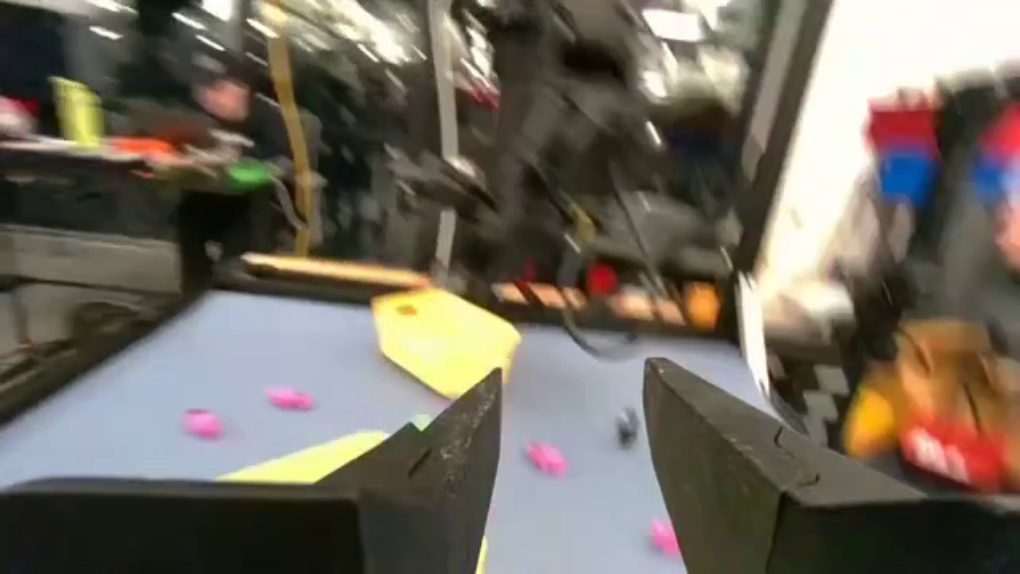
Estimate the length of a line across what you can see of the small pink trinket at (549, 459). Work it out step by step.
Actual size ≈ 3.7 cm
Endpoints: (527, 448), (566, 468)
Apparent size = √((566 − 527)² + (468 − 448)²) = 44 px
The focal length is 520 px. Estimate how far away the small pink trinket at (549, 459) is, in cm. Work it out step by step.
Distance = focal length × actual size ÷ apparent size = 520 × 3.7 ÷ 44 = 43.7 cm
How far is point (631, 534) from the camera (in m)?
0.387
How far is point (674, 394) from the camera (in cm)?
8.6
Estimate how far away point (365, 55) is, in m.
3.135
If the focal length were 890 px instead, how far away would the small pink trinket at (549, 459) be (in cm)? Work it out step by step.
Distance = focal length × actual size ÷ apparent size = 890 × 3.7 ÷ 44 = 74.8 cm
